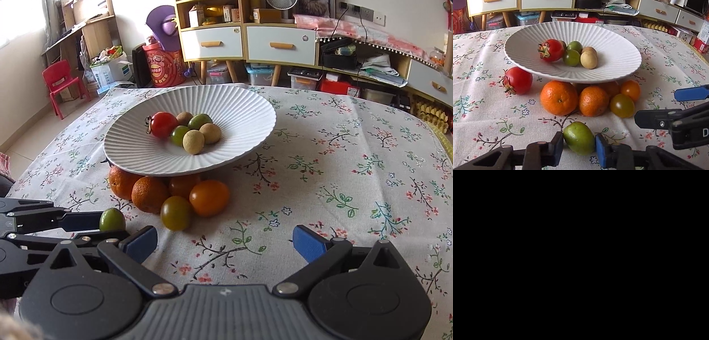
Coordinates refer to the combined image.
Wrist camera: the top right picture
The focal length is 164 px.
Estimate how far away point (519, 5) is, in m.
0.938
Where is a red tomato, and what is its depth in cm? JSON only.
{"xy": [550, 50], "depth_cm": 22.1}
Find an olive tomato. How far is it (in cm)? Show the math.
Position in the image: (622, 105)
Edge pixels: (609, 105), (634, 105)
Size in the image = 634 - 609 = 25 px
True size ~ 3.1 cm
Distance = focal length * true size / size in the image = 164 * 3.1 / 25 = 20.3 cm
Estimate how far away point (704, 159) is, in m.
0.154
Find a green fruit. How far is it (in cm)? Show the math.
Position in the image: (579, 137)
Edge pixels: (570, 124), (589, 154)
Size in the image = sqrt((589 - 570)**2 + (154 - 124)**2) = 36 px
True size ~ 3.4 cm
Distance = focal length * true size / size in the image = 164 * 3.4 / 36 = 15.5 cm
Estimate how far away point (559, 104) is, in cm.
17.2
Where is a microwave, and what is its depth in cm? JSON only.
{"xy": [698, 1], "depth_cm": 106.5}
